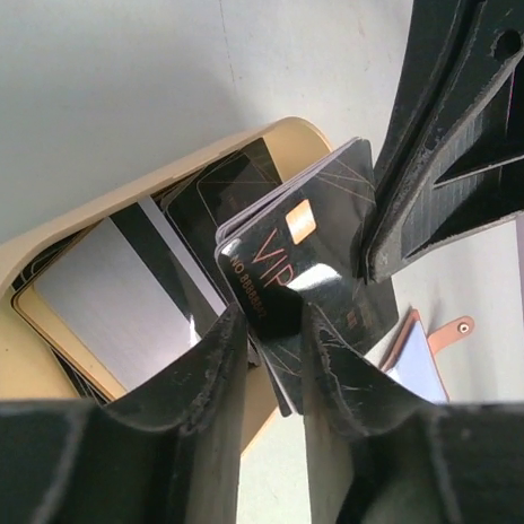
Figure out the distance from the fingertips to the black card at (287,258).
2.3 cm
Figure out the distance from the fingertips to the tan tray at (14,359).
8.2 cm
